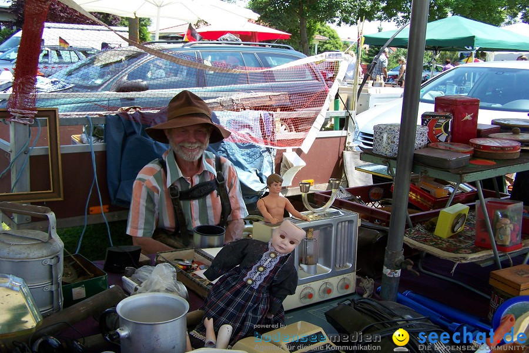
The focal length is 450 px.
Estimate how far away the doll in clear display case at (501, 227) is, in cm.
216.6
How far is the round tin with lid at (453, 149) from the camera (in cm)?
193.5
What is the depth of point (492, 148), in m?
1.975
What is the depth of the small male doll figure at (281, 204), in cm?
187.5
